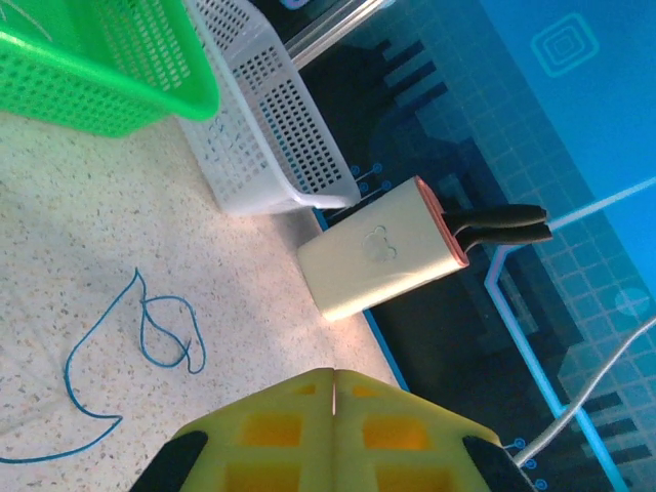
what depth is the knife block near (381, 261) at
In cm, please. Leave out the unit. 52
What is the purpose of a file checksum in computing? A checksum is used to verify that a file has not been altered or corrupted.
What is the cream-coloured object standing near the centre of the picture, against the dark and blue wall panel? A knife block
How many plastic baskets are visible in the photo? Two plastic baskets are visible.
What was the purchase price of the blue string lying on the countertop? The photo cannot show its price.
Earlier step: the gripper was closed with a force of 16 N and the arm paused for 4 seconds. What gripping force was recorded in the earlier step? 16 N
